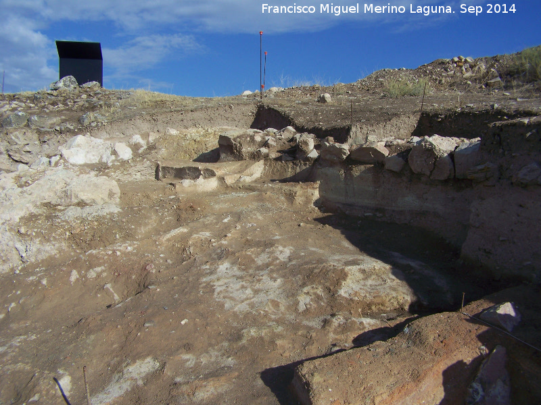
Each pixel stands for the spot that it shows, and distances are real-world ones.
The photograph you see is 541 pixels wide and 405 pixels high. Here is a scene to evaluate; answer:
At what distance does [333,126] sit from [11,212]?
186 inches

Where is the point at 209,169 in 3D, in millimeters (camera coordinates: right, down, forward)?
(-883, -473, 5309)

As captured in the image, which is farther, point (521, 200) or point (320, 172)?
point (320, 172)

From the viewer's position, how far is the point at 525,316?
2.29 metres

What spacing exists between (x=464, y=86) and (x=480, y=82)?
394 millimetres

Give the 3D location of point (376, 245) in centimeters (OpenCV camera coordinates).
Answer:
(111, 45, 386)

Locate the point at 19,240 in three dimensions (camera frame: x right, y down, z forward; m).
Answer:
(-2.55, 0.39, 3.73)

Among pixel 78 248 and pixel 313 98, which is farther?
pixel 313 98

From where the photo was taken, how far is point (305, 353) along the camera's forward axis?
2.41m

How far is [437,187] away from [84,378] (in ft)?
11.6

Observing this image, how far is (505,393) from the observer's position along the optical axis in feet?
6.39

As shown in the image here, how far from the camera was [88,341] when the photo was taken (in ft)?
8.80

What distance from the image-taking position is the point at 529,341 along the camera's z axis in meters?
2.08

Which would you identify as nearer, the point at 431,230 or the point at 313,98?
the point at 431,230

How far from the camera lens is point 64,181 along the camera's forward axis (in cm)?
431

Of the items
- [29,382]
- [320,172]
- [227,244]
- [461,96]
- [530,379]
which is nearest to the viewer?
[530,379]

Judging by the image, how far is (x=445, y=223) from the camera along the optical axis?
378 cm

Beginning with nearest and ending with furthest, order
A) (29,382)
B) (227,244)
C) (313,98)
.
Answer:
(29,382) → (227,244) → (313,98)

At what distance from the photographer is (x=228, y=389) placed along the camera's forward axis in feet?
7.05

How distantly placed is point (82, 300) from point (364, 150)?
3353 millimetres

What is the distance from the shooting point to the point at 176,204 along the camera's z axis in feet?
14.7

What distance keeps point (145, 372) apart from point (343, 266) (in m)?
1.73

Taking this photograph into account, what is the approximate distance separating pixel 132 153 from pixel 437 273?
17.4ft
